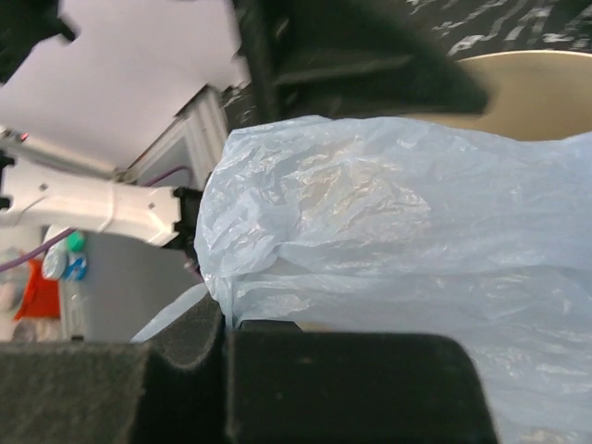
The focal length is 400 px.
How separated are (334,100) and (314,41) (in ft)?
0.084

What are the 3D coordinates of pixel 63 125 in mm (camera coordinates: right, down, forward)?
(-432, -180, 706)

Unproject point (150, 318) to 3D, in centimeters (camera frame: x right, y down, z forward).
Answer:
(-26.8, 17.8, 71.3)

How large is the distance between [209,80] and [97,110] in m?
0.214

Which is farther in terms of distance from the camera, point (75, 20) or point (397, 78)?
point (75, 20)

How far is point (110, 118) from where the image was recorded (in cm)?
73.3

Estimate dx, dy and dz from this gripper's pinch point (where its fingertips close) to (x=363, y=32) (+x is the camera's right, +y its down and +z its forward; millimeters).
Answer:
(44, -82, -12)

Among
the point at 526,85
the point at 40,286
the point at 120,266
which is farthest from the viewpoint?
the point at 40,286

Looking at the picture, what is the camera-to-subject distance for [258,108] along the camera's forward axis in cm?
15.7

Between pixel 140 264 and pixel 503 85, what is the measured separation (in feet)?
2.271

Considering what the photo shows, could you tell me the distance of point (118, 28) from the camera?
0.598m

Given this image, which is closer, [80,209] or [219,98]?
[80,209]

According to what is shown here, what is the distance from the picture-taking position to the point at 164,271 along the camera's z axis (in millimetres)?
716

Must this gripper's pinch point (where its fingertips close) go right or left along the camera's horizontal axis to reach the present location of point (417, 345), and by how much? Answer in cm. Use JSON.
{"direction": "right", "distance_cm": 3.2}

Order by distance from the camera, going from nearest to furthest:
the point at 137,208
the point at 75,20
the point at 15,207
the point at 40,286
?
the point at 15,207, the point at 137,208, the point at 75,20, the point at 40,286

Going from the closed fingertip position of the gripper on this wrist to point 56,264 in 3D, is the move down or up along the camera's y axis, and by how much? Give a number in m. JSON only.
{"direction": "down", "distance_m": 0.074}

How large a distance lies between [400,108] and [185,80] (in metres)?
0.655

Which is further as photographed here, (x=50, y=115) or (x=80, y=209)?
(x=50, y=115)

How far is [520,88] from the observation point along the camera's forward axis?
236mm

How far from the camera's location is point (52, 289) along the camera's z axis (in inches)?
75.62

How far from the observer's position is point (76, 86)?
651 mm

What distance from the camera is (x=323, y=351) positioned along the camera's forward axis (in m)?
0.033

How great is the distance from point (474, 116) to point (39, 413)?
0.158 meters

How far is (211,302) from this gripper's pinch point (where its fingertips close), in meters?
0.048

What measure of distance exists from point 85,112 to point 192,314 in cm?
74.2

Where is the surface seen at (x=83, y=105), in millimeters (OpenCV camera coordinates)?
(-382, -209, 688)

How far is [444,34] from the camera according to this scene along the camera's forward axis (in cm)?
51.9
